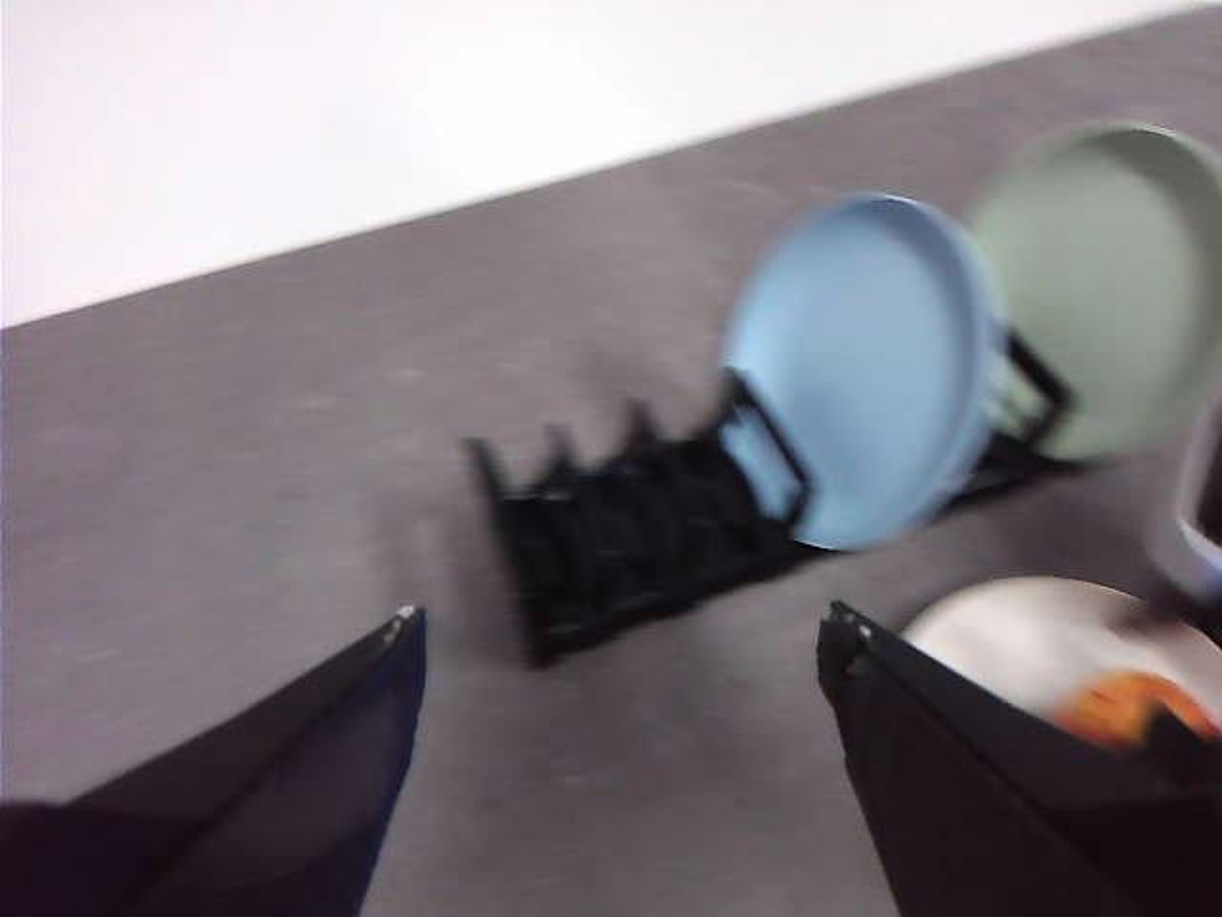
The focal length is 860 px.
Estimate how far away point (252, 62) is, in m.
0.662
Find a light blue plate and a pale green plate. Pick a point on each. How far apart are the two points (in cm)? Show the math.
Light blue plate: at (860, 373), depth ≈ 51.4 cm
Pale green plate: at (1098, 277), depth ≈ 52.6 cm
Offset in the image plane ≈ 15.8 cm
Depth offset = 52.6 - 51.4 = 1.2 cm
Distance = sqrt(offset in the image plane^2 + depth offset^2) = sqrt(15.8^2 + 1.2^2) = 15.8 cm
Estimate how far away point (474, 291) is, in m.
0.727
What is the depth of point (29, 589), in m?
0.558
